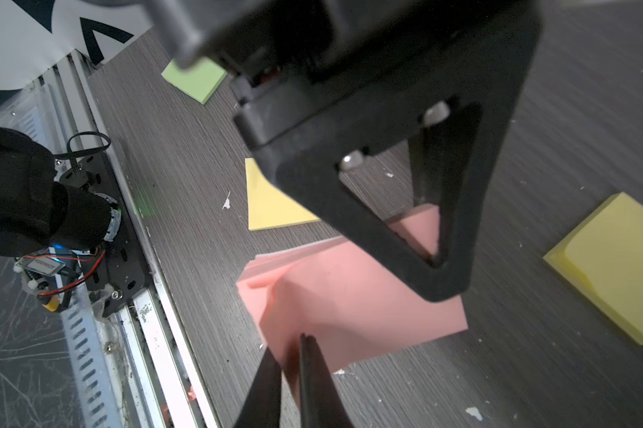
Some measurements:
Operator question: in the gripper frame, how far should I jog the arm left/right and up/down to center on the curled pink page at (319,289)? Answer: Right: 0.3 inches and up: 0.9 inches.
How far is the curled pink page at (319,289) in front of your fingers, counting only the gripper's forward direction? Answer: Around 0.2 inches.
